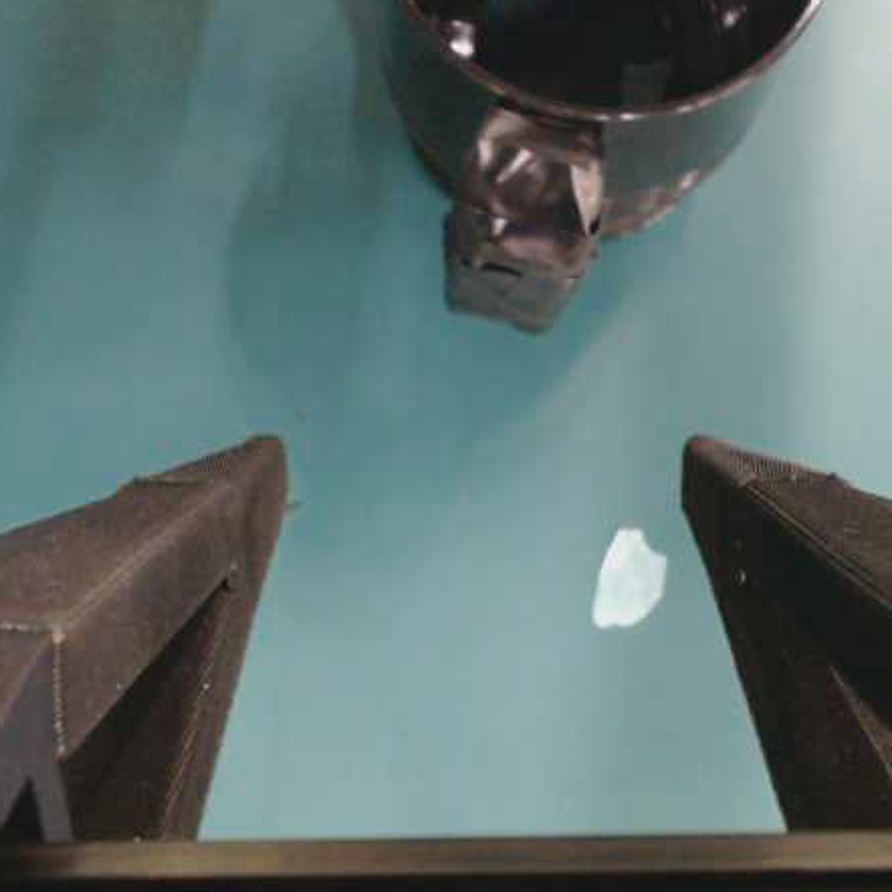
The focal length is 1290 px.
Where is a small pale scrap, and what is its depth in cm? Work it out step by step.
Pixel: (628, 578)
Opposite edges: (622, 628), (641, 529)
Apparent size = √((641 - 622)² + (628 - 529)²) = 101 px
Real size ≈ 1.9 cm
Depth = focal length · real size / apparent size = 1290 · 1.9 / 101 = 24.3 cm
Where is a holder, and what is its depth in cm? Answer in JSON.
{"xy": [719, 126], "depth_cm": 20.2}
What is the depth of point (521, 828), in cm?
22.7
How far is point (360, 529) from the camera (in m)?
0.236
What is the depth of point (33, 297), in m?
0.243
